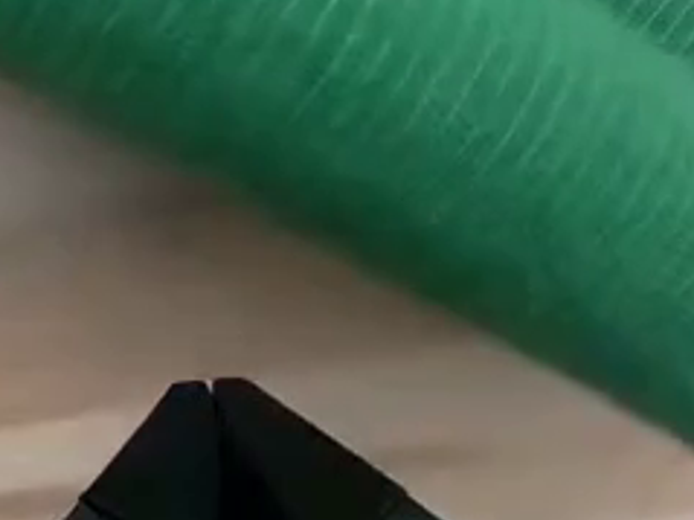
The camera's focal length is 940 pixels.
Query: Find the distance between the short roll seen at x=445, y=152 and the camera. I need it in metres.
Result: 0.086
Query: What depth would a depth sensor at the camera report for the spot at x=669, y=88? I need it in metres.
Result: 0.097
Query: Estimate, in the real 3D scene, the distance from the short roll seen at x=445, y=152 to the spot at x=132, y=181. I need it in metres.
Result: 0.046
